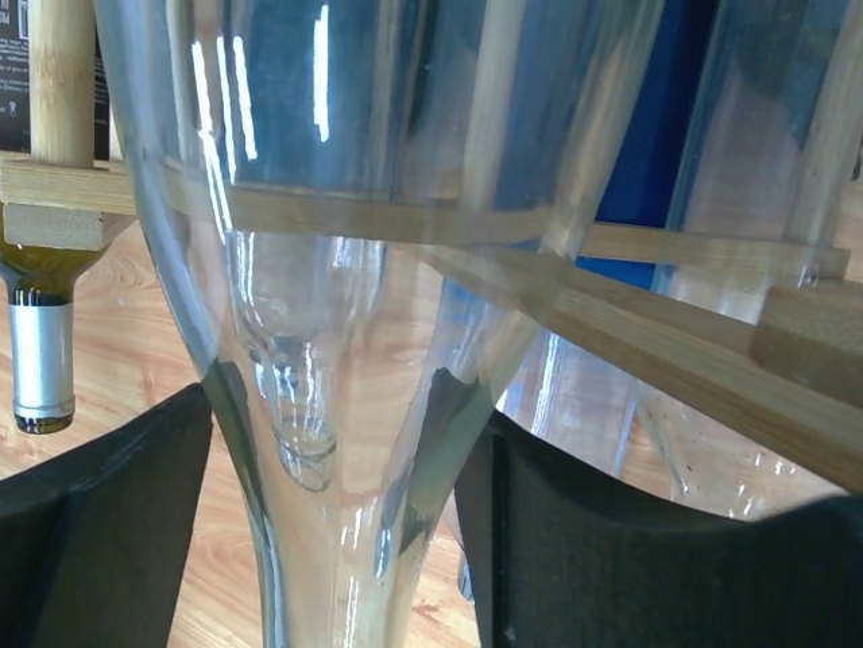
Between saying the wine rack at pixel (x=807, y=377) is on the photo's right and saying it is on the photo's left, which is accurate, the first or the second? Answer: the first
Is the dark green wine bottle at pixel (x=35, y=280) most distant from the right or left edge of the photo? Answer: right
